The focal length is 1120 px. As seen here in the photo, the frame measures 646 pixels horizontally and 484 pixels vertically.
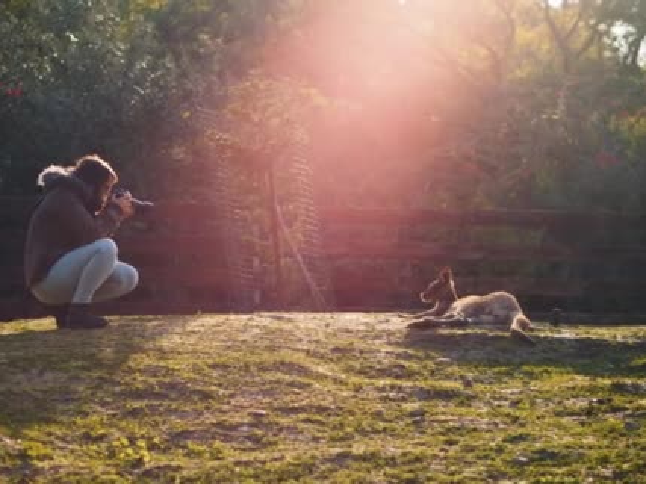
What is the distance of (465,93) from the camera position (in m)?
25.1

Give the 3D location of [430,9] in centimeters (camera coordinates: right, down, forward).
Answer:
(246, -533, 2587)

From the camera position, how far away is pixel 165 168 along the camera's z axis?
53.8 feet

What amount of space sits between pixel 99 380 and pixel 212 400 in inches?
30.7

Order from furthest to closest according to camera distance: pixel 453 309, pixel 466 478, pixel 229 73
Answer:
pixel 229 73 > pixel 453 309 > pixel 466 478

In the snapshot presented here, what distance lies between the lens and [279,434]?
21.7 feet

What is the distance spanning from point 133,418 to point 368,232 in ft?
35.9

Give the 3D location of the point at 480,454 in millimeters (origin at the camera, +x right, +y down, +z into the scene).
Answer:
(885, 1197, 6354)

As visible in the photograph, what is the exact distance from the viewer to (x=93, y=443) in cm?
629

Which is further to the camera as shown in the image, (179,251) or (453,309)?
(179,251)

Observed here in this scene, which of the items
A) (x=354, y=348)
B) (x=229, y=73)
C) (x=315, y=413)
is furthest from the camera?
(x=229, y=73)

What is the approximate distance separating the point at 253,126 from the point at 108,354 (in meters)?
8.25

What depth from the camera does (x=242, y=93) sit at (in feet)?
55.2

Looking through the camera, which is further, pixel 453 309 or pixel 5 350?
pixel 453 309

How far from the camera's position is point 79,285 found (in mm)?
8929

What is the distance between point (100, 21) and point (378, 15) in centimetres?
954

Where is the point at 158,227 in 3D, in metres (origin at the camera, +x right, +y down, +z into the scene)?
(-2.34, -0.20, 15.86)

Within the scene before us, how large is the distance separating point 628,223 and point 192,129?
6.26 metres

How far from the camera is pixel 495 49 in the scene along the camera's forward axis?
89.7 feet

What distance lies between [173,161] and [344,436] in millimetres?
10244

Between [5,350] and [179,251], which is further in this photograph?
[179,251]

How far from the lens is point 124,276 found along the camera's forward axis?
9.32m

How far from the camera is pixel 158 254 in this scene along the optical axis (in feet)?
49.2
